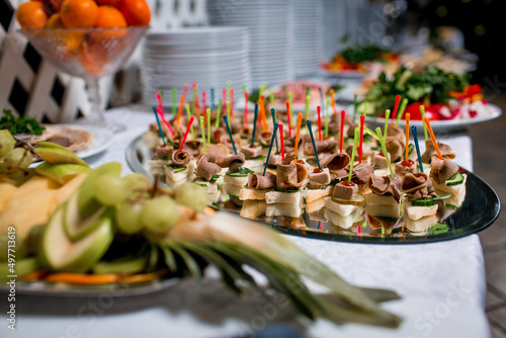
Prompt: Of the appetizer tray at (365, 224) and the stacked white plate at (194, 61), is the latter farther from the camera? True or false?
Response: true

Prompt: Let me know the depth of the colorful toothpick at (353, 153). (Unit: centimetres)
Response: 74.1 cm

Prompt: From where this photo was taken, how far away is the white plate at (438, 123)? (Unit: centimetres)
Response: 106.3 cm

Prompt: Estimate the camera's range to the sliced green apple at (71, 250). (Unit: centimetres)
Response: 59.4 cm

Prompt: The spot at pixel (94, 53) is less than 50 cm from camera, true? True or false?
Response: false

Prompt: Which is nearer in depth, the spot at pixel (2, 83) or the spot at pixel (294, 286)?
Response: the spot at pixel (294, 286)

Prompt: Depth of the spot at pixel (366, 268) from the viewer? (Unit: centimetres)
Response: 65.2 cm

